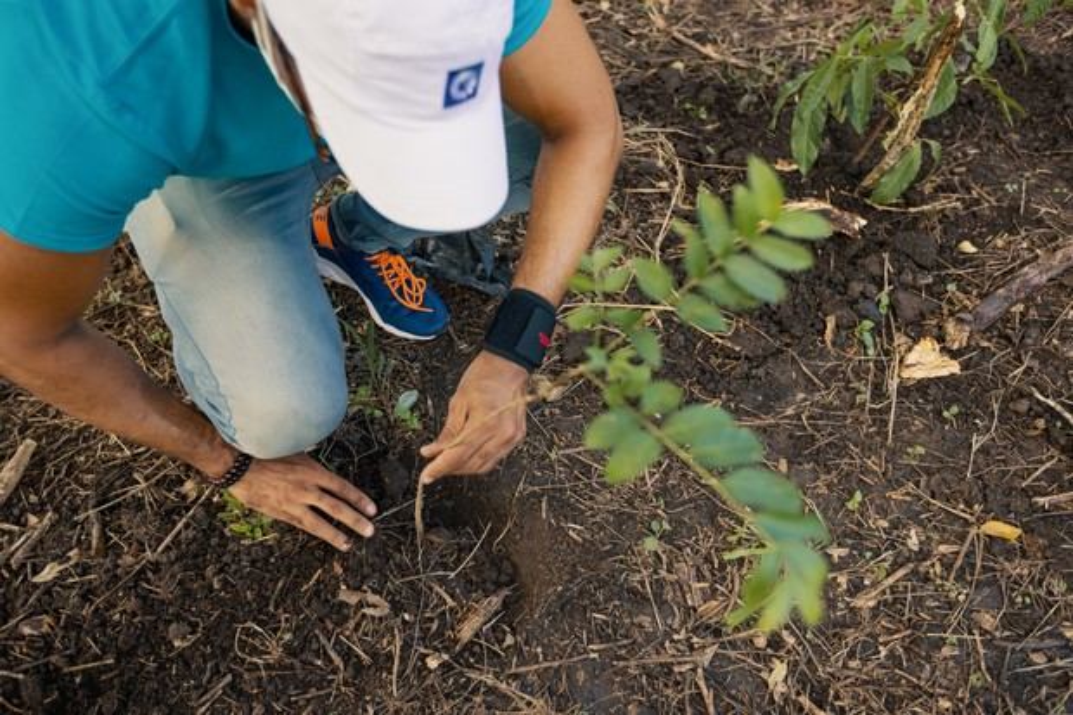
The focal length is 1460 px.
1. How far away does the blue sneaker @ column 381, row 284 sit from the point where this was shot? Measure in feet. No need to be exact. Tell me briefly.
Roughly 7 ft from the viewpoint.
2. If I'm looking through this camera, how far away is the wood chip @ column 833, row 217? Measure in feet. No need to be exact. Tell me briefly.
It's 7 ft away.
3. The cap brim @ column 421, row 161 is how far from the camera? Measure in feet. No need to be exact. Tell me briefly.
I'd estimate 5 ft.
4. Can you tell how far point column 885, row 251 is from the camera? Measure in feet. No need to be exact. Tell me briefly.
I'd estimate 7 ft.
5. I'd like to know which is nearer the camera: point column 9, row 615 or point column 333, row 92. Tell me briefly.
Point column 333, row 92 is the nearer one.
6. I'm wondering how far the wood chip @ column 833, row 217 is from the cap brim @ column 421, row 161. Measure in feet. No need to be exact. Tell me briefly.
About 3 ft.
